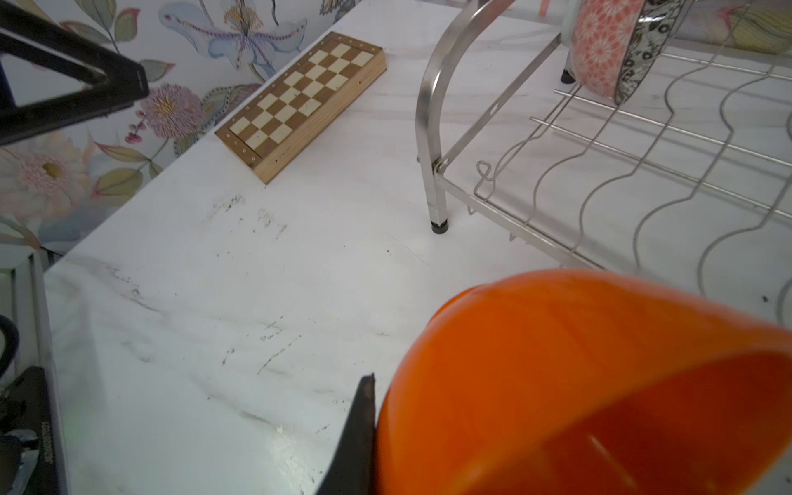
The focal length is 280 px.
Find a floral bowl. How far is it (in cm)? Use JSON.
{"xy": [623, 29], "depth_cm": 17.4}
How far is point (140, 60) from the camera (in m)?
0.41
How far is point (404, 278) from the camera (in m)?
0.26
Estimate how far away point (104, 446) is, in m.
0.26
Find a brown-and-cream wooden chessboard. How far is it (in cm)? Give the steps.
Pixel: (284, 117)
Edges: (240, 159), (362, 41)
Size in pixels = √((362 − 240)² + (159 − 41)²) = 170 px
Physical size ≈ 24.0 cm
Depth = focal length × physical size / size in pixels = 280 × 24.0 / 170 = 39.5 cm
